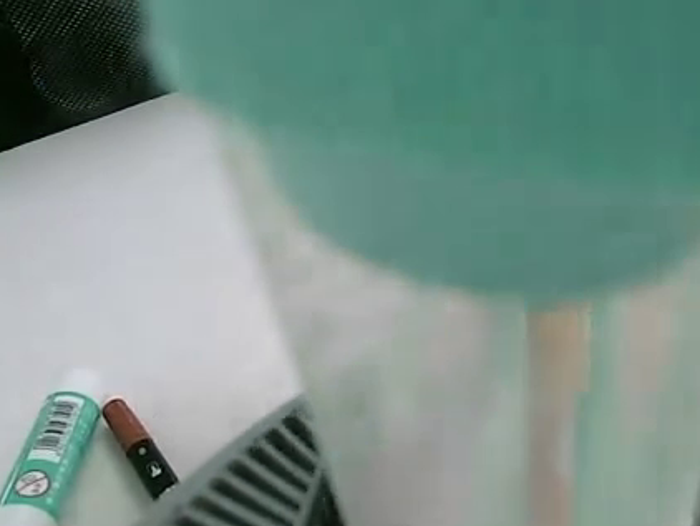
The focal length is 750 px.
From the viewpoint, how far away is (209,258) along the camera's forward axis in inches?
13.96

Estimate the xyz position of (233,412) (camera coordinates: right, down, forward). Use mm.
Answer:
(-44, 56, 289)

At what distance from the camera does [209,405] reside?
29.5 cm

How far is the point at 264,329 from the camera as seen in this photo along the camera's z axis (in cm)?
31.2

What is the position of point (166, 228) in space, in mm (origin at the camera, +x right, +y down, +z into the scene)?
(-90, -17, 380)

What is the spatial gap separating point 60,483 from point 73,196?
0.659 feet

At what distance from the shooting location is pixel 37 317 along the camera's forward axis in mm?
363

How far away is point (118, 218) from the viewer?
39.7cm

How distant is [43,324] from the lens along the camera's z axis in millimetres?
359

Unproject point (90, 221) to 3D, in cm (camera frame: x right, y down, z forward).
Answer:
(-13.4, -2.2, 40.3)

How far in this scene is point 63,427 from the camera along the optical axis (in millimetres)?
280

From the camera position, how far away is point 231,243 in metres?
0.356

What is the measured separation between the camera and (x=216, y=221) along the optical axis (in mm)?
372

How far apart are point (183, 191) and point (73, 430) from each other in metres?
0.152
